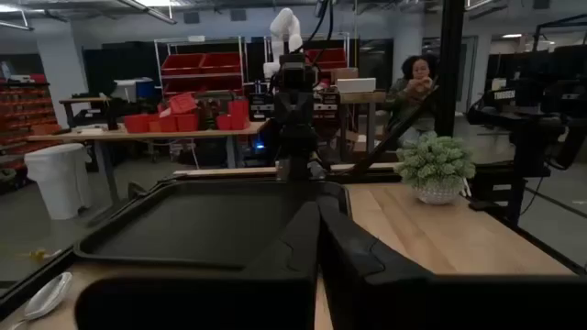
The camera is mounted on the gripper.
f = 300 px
I want to know how far point (454, 115) is from the camera. About 0.71 m
How far is point (40, 204) from me, looking through this camera? About 3.40 m
From where the camera is, is point (197, 45) the more distant one compared to point (56, 238)? True or false? True
What distance separates point (419, 193) from the camera? About 0.61 m
Let me know the depth of point (69, 192). About 3.03 m
What's the straight distance from point (197, 45) over to point (454, 115)? About 5.10 m
Tell me the distance from the viewpoint to point (436, 166). About 0.57 m
